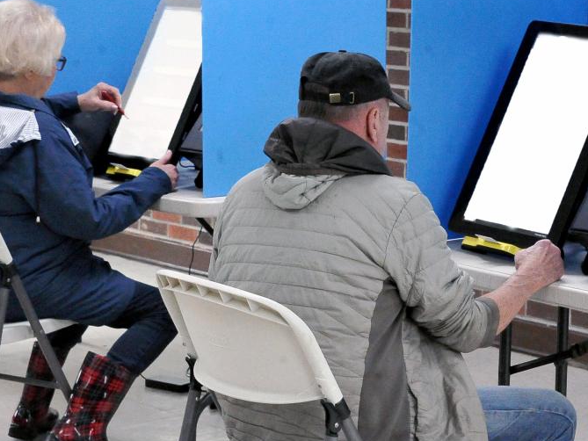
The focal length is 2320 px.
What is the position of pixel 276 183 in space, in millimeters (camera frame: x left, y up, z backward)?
(28, 60, -3734)

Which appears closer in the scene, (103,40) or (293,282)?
(293,282)

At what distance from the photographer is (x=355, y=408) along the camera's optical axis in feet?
11.9

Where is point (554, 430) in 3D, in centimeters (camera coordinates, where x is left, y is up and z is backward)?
(-45, -37, -406)

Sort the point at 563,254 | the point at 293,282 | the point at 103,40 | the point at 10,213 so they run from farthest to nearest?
1. the point at 103,40
2. the point at 10,213
3. the point at 563,254
4. the point at 293,282

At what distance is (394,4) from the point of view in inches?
318

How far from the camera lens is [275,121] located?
6144 millimetres

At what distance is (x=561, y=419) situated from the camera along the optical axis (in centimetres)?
406

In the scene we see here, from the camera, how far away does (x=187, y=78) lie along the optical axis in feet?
20.7

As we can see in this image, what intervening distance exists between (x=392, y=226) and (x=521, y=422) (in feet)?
1.92

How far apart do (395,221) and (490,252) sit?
44.9 inches

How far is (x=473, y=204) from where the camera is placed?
16.0 ft

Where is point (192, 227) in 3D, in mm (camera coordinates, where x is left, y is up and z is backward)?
(429, -28, -9783)

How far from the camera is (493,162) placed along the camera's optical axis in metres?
4.88

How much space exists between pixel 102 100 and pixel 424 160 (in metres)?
1.65

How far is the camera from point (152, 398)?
6.79 metres

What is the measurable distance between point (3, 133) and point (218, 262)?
155 centimetres

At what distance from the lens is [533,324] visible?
7.66m

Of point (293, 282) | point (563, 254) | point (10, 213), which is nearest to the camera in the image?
point (293, 282)

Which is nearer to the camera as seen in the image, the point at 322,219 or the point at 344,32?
the point at 322,219

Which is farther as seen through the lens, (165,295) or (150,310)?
(150,310)

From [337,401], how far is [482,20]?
165 centimetres

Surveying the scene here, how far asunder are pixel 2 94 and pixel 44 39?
0.21m
